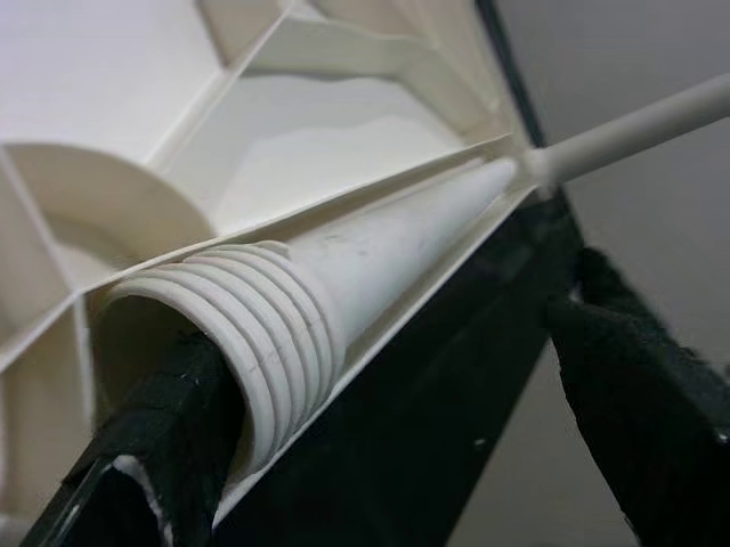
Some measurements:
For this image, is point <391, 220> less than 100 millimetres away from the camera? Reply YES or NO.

NO

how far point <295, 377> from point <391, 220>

75 millimetres

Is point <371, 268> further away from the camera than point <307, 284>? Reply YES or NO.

YES

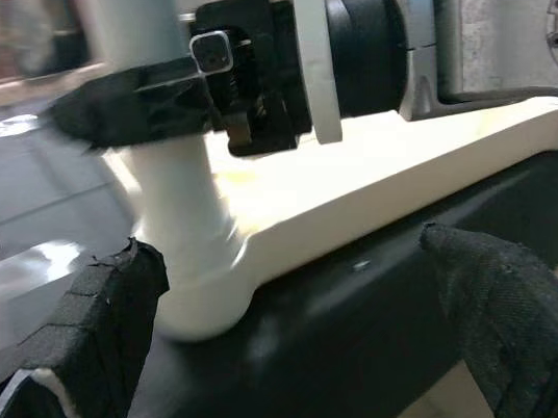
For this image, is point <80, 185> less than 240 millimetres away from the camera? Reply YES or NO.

NO

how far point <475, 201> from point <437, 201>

25 millimetres

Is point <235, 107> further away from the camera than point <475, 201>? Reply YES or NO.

NO

